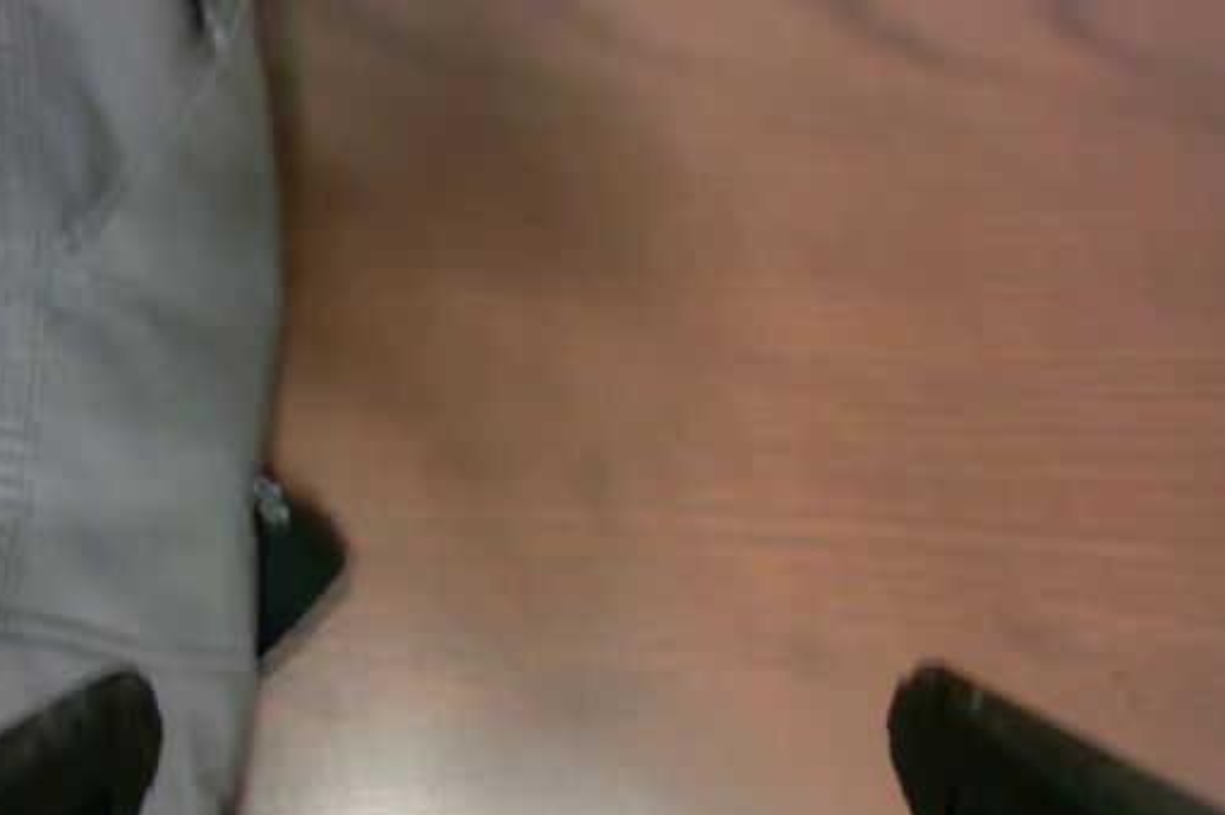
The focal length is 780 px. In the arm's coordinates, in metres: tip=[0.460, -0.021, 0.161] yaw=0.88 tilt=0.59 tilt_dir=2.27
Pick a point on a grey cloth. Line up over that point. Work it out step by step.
Grey cloth: pixel (20, 219)
Going straight down, the gripper lands at: (466, 595)
Gap right in the image ≈ -0.126 m
Gap up in the image ≈ 0.104 m
Image right, in the arm's axes = (cos(yaw), sin(yaw)) = (cos(0.88), sin(0.88)) = (0.637, 0.771)
Image up, in the arm's axes = (-sin(yaw), cos(yaw)) = (-0.771, 0.637)
Move = gap right * image right + gap up * image up = -0.126 * (0.637, 0.771) + 0.104 * (-0.771, 0.637) = (-0.160, -0.031) m
Goal = tip + move = (0.460, -0.021) + (-0.160, -0.031) = (0.300, -0.052) m
Length of the move = sqrt((-0.160)^2 + (-0.031)^2) = 0.163 m
Lined up to begin with (within 0.02 m)? 0.163 >= 0.02, so no
